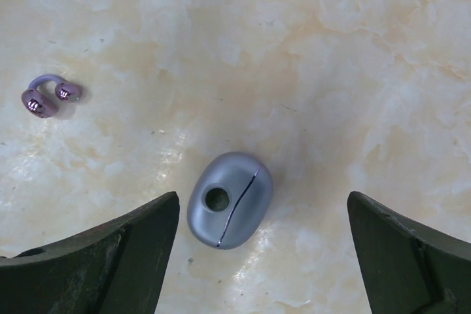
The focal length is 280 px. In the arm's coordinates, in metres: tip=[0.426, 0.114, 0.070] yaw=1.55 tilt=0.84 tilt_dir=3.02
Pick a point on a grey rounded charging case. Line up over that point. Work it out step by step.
Grey rounded charging case: at (231, 196)
Where the gripper would land: (258, 190)
Offset right in the image ~ -0.017 m
Offset up in the image ~ -0.003 m
Image right, in the arm's axes = (cos(yaw), sin(yaw)) = (cos(1.55), sin(1.55)) = (0.021, 1.000)
Image up, in the arm's axes = (-sin(yaw), cos(yaw)) = (-1.000, 0.021)
Move = offset right * image right + offset up * image up = -0.017 * (0.021, 1.000) + (-0.003) * (-1.000, 0.021) = (0.003, -0.017) m
Goal = tip + move = (0.426, 0.114) + (0.003, -0.017) = (0.429, 0.097) m
Distance to move = sqrt(0.003**2 + (-0.017)**2) = 0.017 m
Already lined up (within 0.02 m)? 0.017 < 0.02, so yes
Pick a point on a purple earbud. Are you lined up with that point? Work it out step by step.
Purple earbud: at (38, 104)
Where the gripper would land: (258, 190)
Offset right in the image ~ -0.131 m
Offset up in the image ~ 0.051 m
Image right, in the arm's axes = (cos(yaw), sin(yaw)) = (cos(1.55), sin(1.55)) = (0.021, 1.000)
Image up, in the arm's axes = (-sin(yaw), cos(yaw)) = (-1.000, 0.021)
Move = offset right * image right + offset up * image up = -0.131 * (0.021, 1.000) + 0.051 * (-1.000, 0.021) = (-0.054, -0.130) m
Goal = tip + move = (0.426, 0.114) + (-0.054, -0.130) = (0.372, -0.016) m
Distance to move = sqrt((-0.054)**2 + (-0.130)**2) = 0.141 m
Lined up (within 0.02 m)? 0.141 >= 0.02, so no
